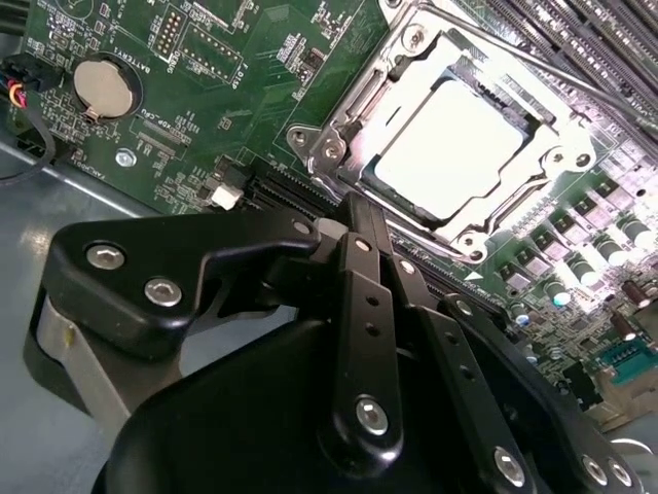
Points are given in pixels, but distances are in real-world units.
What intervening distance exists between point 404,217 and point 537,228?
5.9 cm

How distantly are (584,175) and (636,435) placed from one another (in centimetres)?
13.5

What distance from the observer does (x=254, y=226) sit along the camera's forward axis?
10.4 cm

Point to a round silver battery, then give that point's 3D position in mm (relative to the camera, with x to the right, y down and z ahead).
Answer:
[104,86], at (-77, -55, 140)

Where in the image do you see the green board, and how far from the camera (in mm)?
(207, 93), 146 mm

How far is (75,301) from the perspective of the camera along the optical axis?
69 millimetres

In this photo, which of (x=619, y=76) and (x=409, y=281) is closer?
(x=409, y=281)

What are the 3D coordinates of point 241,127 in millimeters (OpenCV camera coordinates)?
(-32, -44, 153)

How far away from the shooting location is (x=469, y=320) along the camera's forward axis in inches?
4.39

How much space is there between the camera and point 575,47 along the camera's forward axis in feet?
0.43

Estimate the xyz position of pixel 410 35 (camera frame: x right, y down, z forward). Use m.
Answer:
(0.027, -0.067, 0.129)

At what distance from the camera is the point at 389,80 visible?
136 millimetres

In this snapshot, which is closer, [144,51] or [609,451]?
[609,451]

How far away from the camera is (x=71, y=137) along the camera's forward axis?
158 millimetres

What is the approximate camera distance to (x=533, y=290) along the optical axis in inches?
7.63

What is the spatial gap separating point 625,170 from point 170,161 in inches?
7.05

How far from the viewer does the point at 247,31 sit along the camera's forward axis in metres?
0.14

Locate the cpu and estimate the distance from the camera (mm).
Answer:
(449,147), 146 mm

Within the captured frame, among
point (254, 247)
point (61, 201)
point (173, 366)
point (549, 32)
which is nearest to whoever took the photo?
point (173, 366)

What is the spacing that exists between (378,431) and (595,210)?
0.480ft
